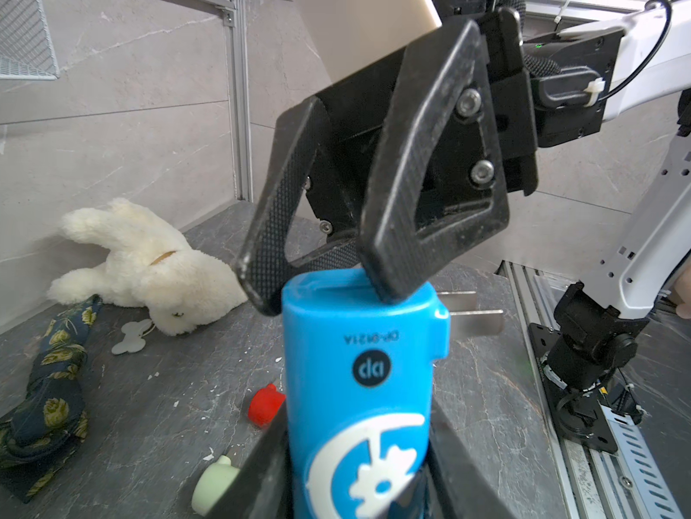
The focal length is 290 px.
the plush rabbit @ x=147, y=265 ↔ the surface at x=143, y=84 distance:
34 cm.
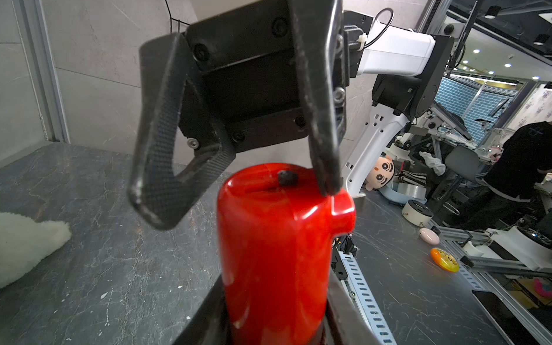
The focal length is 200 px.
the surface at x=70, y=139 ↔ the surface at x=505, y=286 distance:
142 cm.
